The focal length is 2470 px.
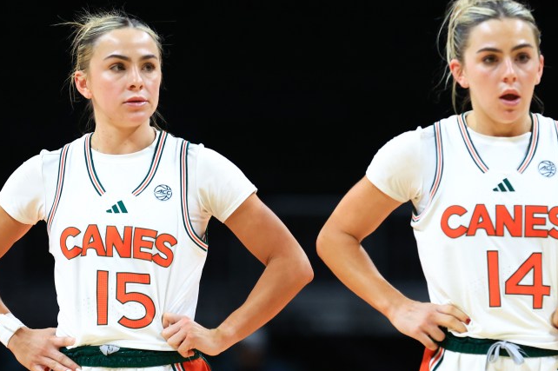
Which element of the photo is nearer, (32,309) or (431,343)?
(431,343)

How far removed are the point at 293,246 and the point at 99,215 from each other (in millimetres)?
689

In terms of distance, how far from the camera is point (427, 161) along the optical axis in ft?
26.3

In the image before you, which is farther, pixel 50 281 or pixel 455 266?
pixel 50 281

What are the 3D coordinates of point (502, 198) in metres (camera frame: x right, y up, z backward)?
(0.70, -0.04, -7.75)

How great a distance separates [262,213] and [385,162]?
1.50ft

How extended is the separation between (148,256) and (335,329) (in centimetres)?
1490

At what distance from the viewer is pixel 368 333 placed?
21.6m

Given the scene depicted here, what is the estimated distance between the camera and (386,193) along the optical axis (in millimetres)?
8075

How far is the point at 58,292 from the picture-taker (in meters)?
8.01

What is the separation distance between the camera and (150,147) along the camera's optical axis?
824 cm

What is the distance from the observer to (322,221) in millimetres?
23276

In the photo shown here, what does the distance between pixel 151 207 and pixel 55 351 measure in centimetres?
56

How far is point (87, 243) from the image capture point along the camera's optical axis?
25.9ft

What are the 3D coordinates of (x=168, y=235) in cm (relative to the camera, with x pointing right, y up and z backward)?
(-35, -16, -791)

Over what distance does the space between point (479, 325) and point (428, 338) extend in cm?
21

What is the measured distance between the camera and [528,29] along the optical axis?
793cm

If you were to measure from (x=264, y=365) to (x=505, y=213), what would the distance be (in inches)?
428

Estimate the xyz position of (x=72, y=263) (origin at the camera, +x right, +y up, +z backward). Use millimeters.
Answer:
(-661, -251, -7908)

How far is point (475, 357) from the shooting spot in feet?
25.5

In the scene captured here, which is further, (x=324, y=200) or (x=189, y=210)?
(x=324, y=200)
